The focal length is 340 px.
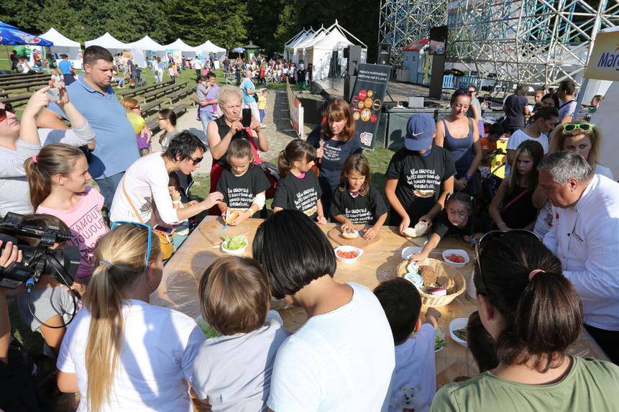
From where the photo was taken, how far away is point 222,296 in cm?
145

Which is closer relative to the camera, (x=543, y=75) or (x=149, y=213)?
(x=149, y=213)

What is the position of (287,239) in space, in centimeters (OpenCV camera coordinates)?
(-10, 14, 147)

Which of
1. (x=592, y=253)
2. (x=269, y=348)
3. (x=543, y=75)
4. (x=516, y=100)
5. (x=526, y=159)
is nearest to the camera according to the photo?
(x=269, y=348)

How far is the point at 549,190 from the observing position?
2.42 meters

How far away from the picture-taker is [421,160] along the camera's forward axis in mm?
3700

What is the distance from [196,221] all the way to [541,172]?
4.17m

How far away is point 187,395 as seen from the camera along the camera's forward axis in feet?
5.93

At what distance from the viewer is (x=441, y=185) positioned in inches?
152

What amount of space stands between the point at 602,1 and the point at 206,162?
50.6 feet

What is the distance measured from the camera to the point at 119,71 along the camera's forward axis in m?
26.9

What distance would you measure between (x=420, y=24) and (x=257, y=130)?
3192 centimetres

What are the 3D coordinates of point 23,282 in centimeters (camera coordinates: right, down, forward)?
(-147, 39, 174)

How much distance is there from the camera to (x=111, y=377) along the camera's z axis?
1.54 m

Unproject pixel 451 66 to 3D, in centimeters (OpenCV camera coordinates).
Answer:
(973, -954, 2363)

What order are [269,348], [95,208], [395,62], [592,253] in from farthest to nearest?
[395,62] > [95,208] > [592,253] > [269,348]

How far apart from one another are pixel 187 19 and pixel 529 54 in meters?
45.5

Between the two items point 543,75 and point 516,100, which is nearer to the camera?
point 516,100

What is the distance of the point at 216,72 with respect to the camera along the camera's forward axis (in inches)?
1469

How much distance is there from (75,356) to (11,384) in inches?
29.9

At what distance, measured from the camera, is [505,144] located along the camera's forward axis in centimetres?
714

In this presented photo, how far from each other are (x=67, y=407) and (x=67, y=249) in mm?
1416

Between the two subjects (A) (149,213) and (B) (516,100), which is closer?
(A) (149,213)
